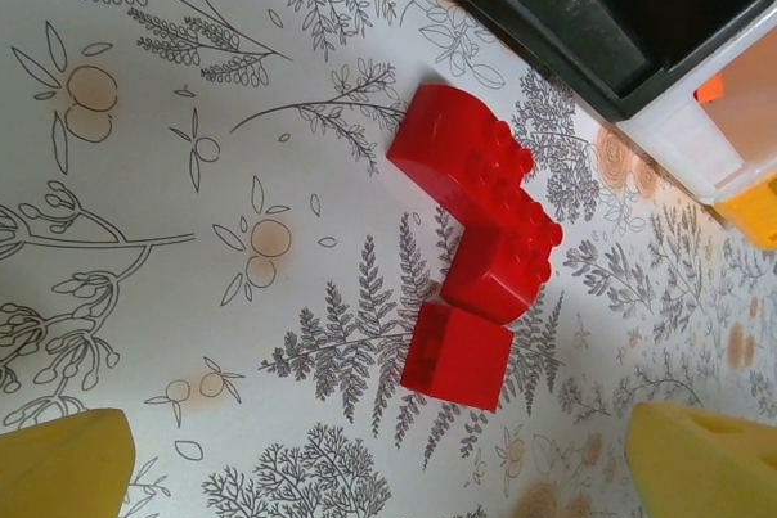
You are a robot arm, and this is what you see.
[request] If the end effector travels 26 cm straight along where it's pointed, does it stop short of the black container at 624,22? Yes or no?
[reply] no
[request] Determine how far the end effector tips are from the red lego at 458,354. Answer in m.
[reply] 0.086 m
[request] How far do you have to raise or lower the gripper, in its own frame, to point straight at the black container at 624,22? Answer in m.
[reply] 0.066 m up
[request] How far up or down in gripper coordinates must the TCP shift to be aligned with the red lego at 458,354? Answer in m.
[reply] 0.039 m down
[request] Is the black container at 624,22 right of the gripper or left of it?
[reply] right
